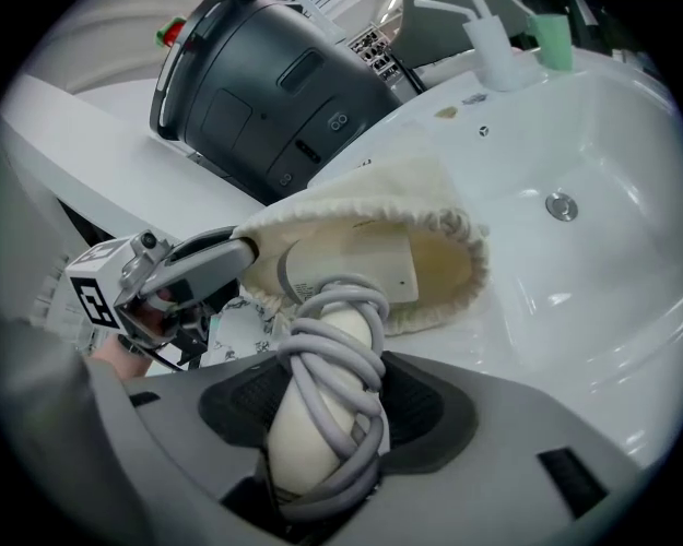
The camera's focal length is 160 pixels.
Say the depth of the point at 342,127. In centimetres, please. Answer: 34.8
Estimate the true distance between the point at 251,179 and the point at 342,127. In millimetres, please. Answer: 334
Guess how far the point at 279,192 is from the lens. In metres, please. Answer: 0.512
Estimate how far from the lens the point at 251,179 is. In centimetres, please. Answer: 46.7
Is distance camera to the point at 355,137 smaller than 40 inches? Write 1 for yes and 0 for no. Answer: 1
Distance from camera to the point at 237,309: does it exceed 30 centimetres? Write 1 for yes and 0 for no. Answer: 1
